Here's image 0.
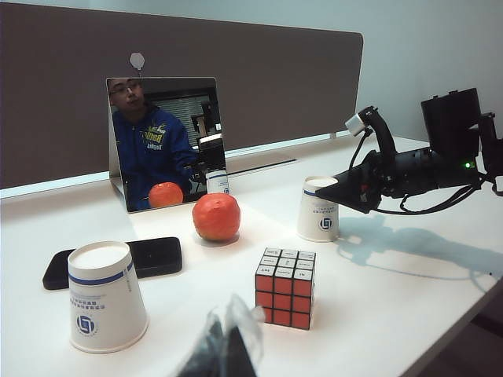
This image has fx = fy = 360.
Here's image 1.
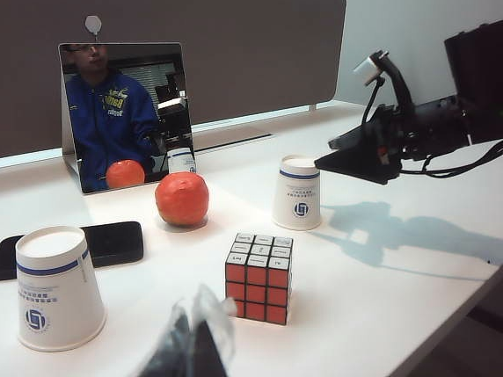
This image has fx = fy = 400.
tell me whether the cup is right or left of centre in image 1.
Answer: left
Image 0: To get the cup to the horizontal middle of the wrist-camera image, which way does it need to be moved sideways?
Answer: right
